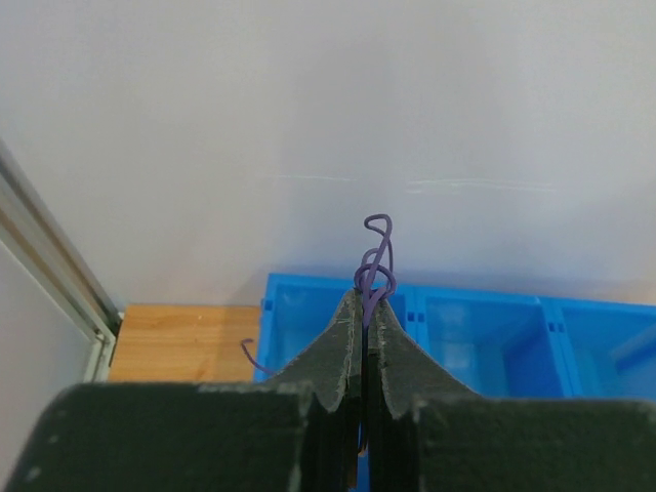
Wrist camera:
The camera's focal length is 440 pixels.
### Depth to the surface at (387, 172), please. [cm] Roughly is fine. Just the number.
37

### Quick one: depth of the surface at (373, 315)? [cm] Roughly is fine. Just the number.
12

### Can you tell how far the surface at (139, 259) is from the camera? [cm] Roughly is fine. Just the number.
47

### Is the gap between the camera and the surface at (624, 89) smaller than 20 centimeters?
no

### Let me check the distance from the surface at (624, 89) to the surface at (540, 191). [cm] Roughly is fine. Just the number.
11

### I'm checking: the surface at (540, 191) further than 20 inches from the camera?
no

